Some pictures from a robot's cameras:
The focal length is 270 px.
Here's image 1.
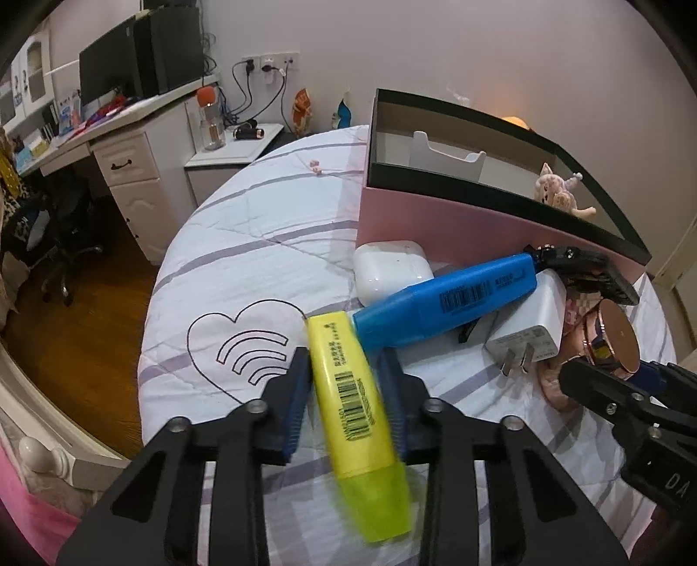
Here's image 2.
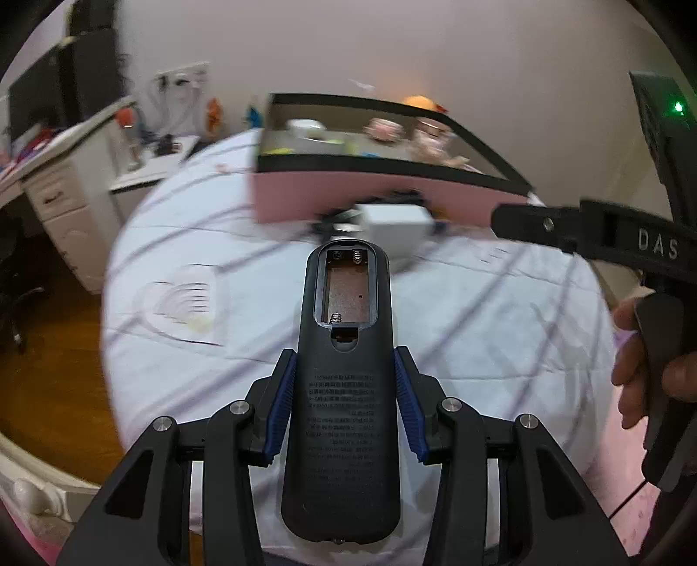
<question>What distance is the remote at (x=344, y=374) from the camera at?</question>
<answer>Depth: 10.0 cm.</answer>
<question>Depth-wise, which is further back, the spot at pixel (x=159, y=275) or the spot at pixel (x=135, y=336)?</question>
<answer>The spot at pixel (x=159, y=275), by depth.</answer>
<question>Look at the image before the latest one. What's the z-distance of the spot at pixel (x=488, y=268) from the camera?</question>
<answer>11.9 cm from the camera.</answer>
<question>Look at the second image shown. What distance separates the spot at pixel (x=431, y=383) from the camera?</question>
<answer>I'd estimate 8.7 cm.</answer>
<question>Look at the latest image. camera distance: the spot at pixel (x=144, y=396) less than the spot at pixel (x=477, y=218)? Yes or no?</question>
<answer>Yes.</answer>
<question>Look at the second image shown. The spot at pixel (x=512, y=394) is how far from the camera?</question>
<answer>Maybe 14.2 cm.</answer>
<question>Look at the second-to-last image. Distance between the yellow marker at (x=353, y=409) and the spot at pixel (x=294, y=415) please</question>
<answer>Estimated: 2.5 cm.</answer>
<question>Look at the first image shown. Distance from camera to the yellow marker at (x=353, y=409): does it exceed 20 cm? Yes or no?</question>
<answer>No.</answer>
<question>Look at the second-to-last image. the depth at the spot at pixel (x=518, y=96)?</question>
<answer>Estimated at 74.5 cm.</answer>
